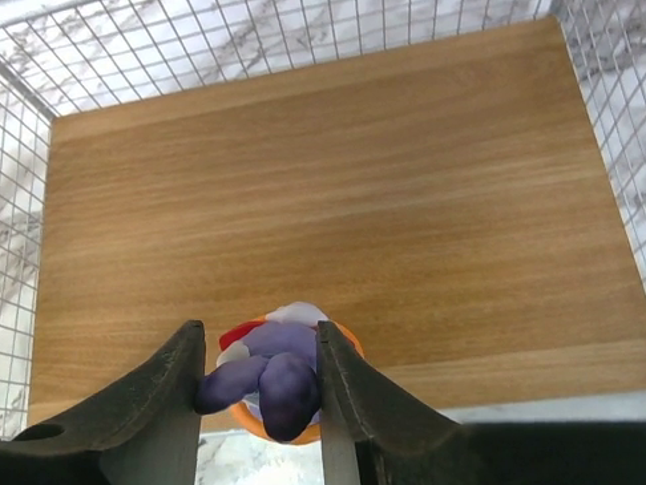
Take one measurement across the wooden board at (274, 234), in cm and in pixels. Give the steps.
Real size ≈ 28.6 cm
Endpoints: (43, 257), (614, 202)
Apparent size = √((614 - 43)² + (257 - 202)²) = 574 px
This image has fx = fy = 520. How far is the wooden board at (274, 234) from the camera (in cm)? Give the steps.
Distance = focal length × real size / apparent size = 520 × 28.6 / 574 = 25.9 cm
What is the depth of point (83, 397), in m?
0.256
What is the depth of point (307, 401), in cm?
12.8
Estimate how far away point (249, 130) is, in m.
0.284
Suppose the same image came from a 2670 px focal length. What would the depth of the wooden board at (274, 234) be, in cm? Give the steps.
Distance = focal length × real size / apparent size = 2670 × 28.6 / 574 = 133.0 cm
